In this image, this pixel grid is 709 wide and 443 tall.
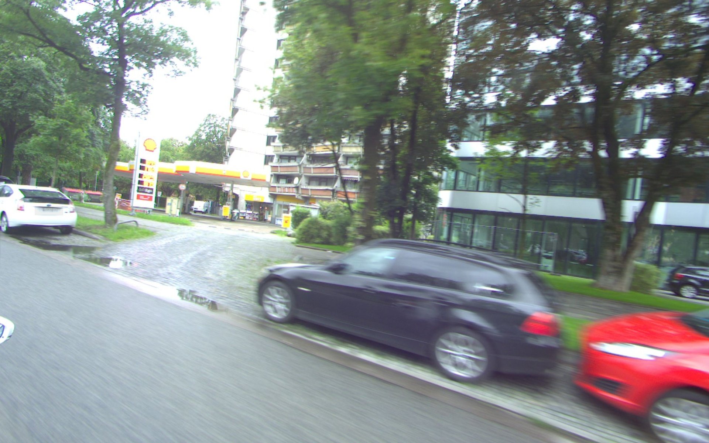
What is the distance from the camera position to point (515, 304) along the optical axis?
3.87m

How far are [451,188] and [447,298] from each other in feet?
72.8

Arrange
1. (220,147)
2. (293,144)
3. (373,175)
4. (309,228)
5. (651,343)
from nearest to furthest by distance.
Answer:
(651,343) < (373,175) < (293,144) < (309,228) < (220,147)

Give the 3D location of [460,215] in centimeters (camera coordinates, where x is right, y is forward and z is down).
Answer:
(809, 2827, -122)

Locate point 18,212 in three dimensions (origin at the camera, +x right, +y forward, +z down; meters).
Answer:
(-10.21, 11.02, -0.55)

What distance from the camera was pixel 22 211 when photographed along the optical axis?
11094 millimetres

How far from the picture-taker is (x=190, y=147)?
62296 mm

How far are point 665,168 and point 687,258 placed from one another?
575 inches

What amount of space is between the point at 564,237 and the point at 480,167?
22.9 ft

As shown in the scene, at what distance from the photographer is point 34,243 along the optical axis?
33.8 ft

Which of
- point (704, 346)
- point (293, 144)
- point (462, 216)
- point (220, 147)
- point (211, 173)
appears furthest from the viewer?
point (220, 147)

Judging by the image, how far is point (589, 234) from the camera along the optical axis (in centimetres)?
2098

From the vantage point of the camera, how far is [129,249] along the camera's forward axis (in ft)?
35.2

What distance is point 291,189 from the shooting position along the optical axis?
48662 millimetres

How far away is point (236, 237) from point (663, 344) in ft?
53.2

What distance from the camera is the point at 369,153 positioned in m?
8.16

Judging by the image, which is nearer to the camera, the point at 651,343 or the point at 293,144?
the point at 651,343

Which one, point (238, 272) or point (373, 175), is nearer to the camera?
point (373, 175)

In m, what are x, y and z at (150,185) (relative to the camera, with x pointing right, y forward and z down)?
(-13.77, 24.40, -2.93)

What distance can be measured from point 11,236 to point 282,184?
38954mm

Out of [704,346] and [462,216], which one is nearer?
[704,346]

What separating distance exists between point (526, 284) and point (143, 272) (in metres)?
7.48

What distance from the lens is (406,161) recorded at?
59.1 ft
